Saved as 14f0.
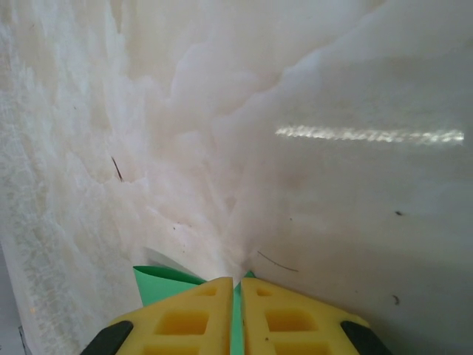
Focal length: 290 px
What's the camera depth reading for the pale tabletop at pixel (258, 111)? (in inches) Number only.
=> 3.1
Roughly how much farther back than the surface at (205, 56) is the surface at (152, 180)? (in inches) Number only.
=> 1.3
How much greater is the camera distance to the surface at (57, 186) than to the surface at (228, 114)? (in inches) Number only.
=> 4.8
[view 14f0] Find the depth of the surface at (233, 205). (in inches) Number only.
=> 3.6
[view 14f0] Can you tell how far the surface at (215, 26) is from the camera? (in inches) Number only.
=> 3.2
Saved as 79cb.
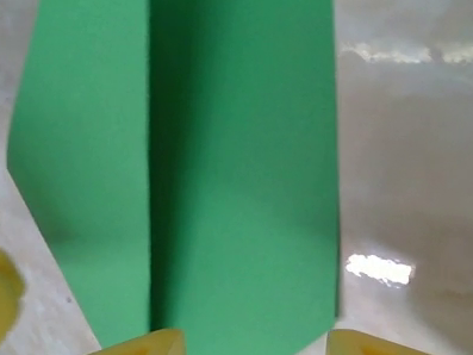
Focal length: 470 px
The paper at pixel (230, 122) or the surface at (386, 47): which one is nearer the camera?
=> surface at (386, 47)
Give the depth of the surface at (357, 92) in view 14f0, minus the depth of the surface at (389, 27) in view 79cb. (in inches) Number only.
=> -1.1
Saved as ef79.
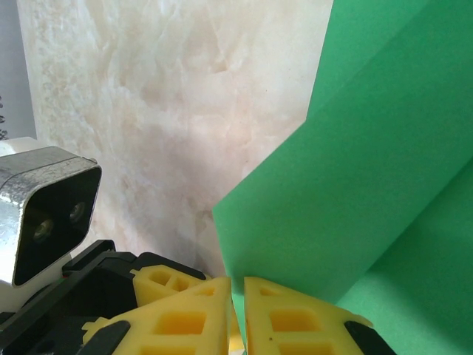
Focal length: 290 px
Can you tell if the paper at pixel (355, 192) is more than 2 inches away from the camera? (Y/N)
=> Y.
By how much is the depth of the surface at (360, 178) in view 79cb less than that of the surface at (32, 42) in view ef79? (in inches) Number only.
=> 11.6
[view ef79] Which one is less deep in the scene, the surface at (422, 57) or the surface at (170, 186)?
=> surface at (422, 57)
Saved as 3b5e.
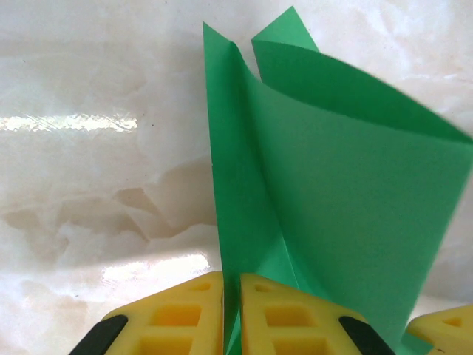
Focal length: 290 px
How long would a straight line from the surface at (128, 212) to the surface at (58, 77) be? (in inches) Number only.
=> 1.9
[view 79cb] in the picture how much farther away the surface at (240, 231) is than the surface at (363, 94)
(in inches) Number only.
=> 1.3
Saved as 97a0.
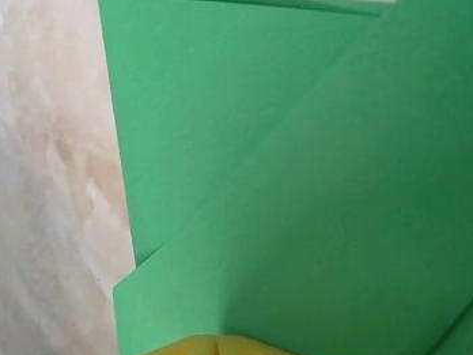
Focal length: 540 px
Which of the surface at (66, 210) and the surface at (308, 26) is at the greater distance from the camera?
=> surface at (66, 210)
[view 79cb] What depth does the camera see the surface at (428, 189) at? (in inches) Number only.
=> 3.6
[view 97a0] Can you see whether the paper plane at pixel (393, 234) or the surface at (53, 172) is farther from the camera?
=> surface at (53, 172)
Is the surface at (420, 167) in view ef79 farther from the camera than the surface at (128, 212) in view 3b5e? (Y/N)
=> N.
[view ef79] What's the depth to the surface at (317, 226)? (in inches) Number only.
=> 3.3
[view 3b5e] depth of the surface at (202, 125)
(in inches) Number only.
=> 3.9
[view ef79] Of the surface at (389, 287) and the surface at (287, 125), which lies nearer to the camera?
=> surface at (389, 287)
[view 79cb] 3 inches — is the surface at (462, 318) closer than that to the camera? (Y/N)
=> N.
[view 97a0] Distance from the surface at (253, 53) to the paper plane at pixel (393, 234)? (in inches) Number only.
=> 1.2
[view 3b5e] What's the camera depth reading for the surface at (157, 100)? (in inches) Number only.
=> 3.7
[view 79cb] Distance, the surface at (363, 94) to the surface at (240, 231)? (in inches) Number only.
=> 2.1
